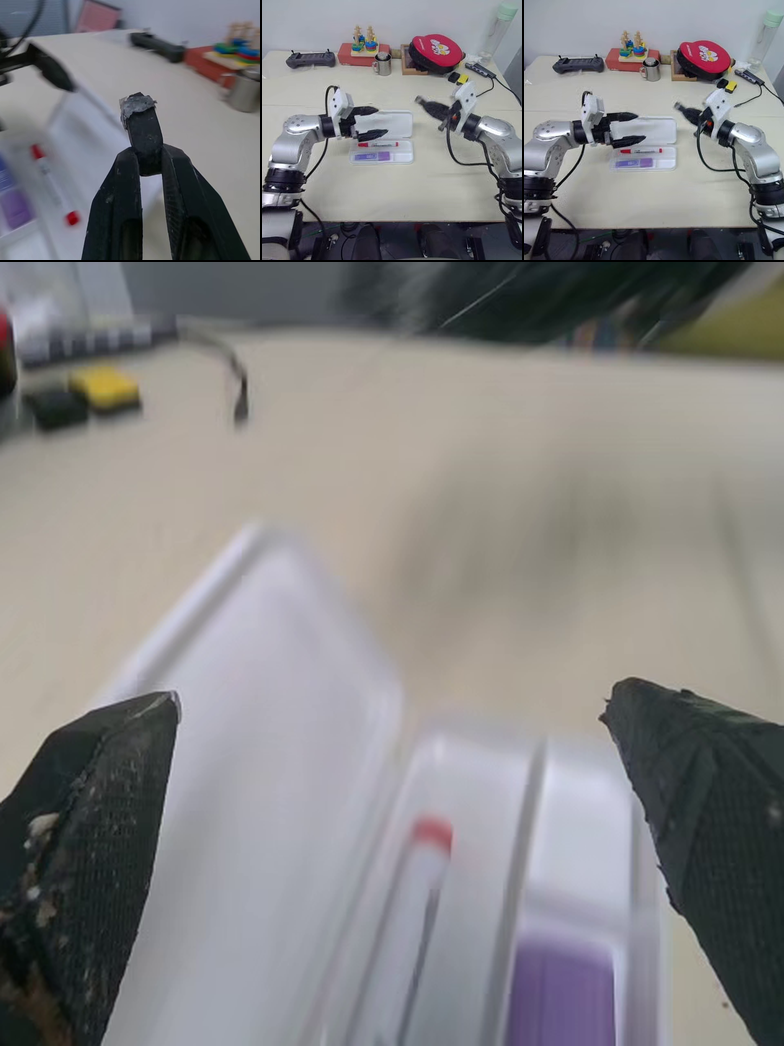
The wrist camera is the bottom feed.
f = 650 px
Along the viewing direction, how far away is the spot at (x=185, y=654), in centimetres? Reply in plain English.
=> The camera is separated from the spot at (x=185, y=654) by 16.4 centimetres.
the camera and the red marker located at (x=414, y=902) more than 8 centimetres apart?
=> Yes.
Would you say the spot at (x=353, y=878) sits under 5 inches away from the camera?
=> No.
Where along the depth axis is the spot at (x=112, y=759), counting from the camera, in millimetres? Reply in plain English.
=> In camera coordinates, the spot at (x=112, y=759) has a depth of 74 millimetres.
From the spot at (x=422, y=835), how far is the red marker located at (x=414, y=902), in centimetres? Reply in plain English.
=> A straight line from the spot at (x=422, y=835) to the red marker located at (x=414, y=902) would be 2.3 centimetres long.
